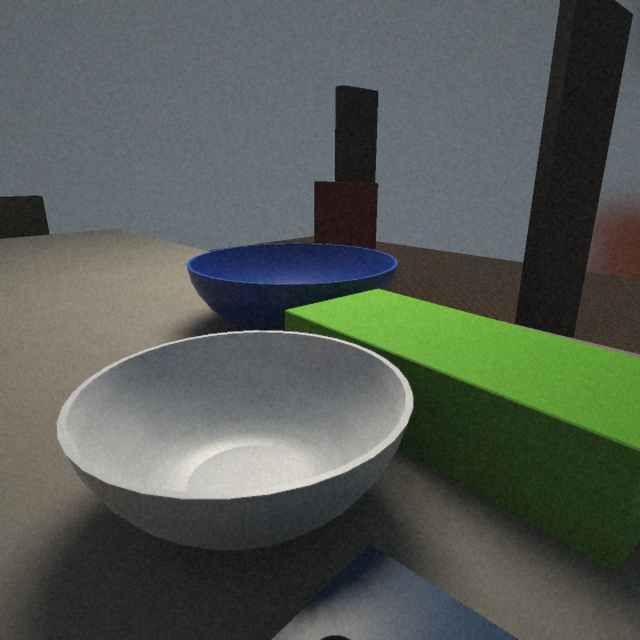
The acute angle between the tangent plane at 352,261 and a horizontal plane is 71°.
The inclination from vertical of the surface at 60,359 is 90°.
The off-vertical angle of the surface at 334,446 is 51°.
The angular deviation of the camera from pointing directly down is 72°.
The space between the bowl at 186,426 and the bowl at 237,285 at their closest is 7.8 centimeters.
